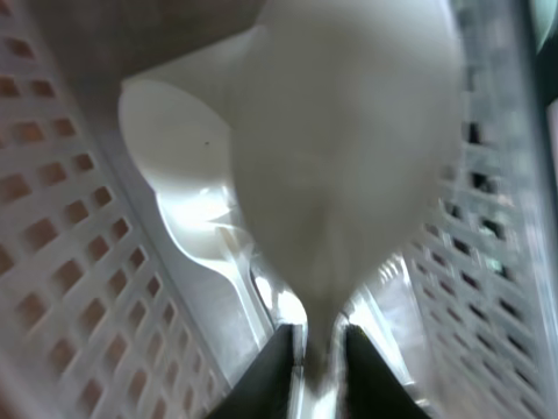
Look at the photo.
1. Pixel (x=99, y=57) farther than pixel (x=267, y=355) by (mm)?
71
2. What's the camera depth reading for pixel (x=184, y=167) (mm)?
154
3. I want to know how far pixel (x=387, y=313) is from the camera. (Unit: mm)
189
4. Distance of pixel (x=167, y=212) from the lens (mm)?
158
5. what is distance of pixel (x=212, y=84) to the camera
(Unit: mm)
148
